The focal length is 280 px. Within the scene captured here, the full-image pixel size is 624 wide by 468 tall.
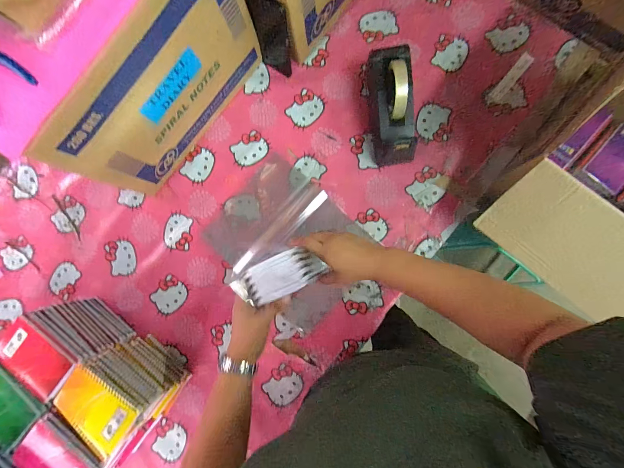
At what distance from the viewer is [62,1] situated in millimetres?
325

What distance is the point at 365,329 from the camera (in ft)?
1.933

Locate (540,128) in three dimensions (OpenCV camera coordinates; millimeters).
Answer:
(459, -212, 572)

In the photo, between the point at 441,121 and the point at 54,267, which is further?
the point at 54,267

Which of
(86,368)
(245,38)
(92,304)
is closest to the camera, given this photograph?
(86,368)

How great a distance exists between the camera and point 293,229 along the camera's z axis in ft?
2.037

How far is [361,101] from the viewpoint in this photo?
62.5 centimetres

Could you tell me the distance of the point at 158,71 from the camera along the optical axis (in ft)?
1.485

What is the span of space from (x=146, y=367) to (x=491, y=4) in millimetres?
1031

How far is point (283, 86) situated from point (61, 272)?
668 millimetres

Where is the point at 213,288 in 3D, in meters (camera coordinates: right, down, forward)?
(-0.219, 0.122, 0.632)

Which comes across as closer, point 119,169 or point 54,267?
point 119,169

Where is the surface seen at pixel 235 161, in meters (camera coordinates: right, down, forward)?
(-0.174, -0.164, 0.647)

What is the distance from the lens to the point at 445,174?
597 millimetres

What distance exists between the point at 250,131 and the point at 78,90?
0.324 meters

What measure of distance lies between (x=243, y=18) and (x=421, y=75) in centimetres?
37.8

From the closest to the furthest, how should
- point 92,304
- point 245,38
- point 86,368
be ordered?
point 86,368, point 245,38, point 92,304

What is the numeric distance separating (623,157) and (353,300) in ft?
2.009

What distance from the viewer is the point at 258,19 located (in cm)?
56.1

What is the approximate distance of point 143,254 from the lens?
2.122 ft

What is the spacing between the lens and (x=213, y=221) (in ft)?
2.091

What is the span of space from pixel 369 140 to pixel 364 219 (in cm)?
17.2
